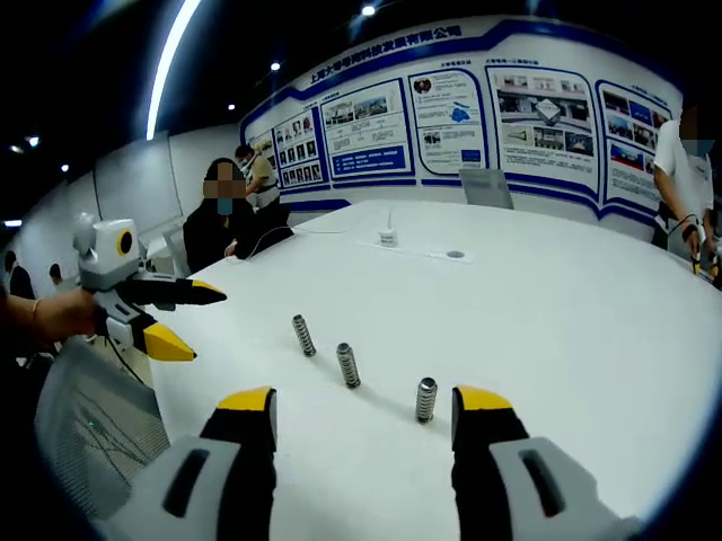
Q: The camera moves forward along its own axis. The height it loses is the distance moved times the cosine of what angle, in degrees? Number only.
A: 65
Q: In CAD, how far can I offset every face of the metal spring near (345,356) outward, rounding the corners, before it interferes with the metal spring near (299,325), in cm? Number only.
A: 6.8
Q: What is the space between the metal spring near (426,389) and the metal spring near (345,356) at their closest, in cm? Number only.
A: 7.2
